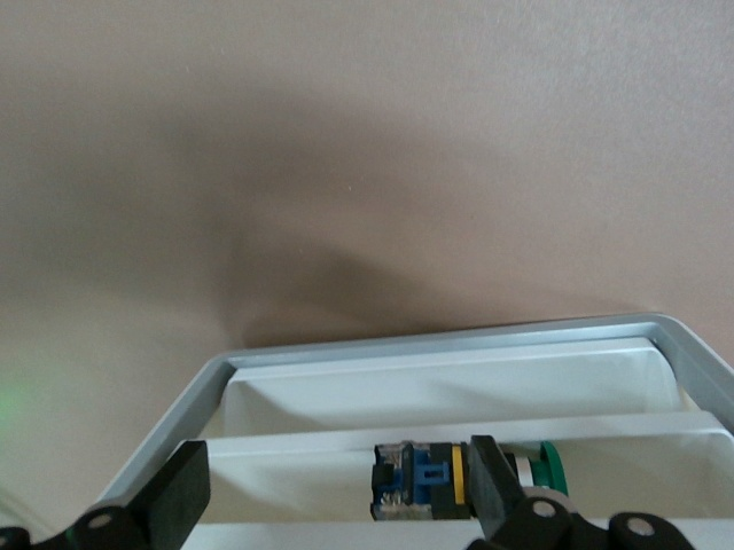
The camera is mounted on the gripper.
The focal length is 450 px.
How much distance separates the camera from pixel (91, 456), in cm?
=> 38.3 cm
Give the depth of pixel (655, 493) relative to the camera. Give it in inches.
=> 7.3 in
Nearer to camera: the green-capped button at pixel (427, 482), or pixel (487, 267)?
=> the green-capped button at pixel (427, 482)
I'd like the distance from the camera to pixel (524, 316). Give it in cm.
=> 25.9 cm
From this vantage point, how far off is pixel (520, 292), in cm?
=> 25.3 cm
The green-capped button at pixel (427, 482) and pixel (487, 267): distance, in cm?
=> 12.4 cm
